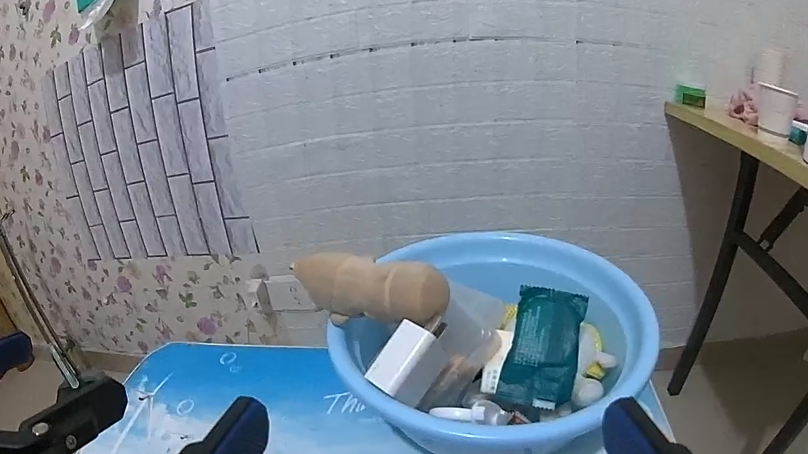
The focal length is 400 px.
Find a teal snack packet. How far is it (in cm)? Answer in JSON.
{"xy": [537, 379], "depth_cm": 25.6}
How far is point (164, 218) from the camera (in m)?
0.817
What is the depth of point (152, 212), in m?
0.806
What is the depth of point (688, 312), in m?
0.910
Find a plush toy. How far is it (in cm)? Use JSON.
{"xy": [343, 284], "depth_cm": 27.1}
